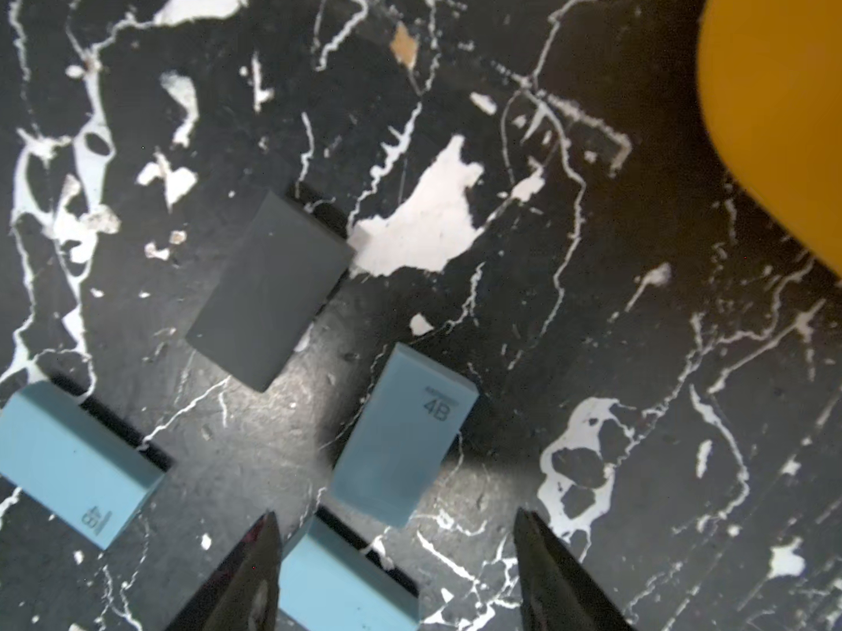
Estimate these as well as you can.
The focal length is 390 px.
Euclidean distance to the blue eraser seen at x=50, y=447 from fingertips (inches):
4.0
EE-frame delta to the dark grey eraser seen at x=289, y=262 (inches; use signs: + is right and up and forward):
[-1.1, +2.1, +1.2]
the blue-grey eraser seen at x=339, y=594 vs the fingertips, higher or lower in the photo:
lower
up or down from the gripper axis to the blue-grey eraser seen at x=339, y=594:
down
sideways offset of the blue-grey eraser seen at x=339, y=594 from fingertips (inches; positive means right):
-0.8
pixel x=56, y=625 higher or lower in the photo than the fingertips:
lower
